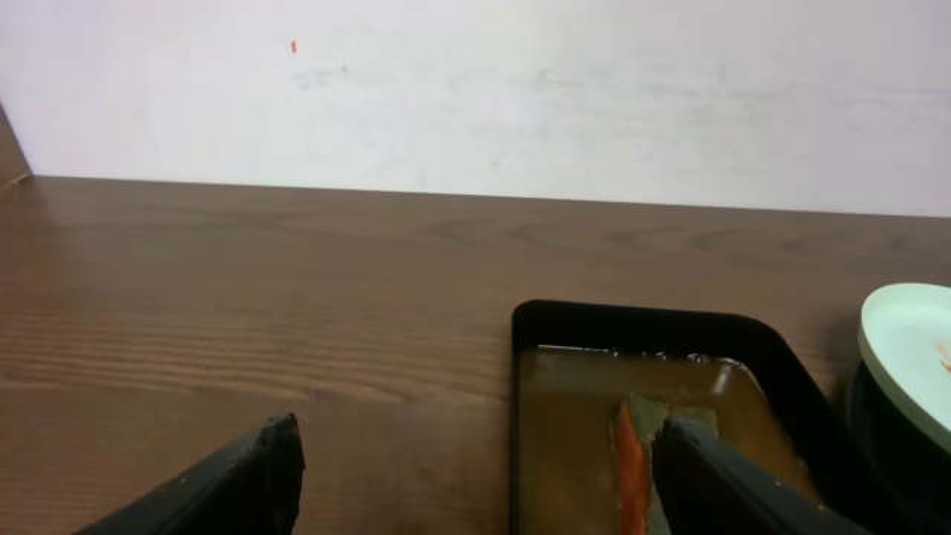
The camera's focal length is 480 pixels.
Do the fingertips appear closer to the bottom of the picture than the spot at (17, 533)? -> no
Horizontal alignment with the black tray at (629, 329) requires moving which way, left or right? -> right
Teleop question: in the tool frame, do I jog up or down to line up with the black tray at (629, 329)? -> down
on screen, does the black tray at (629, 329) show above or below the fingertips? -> above
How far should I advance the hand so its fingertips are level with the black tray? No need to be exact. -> 23 cm
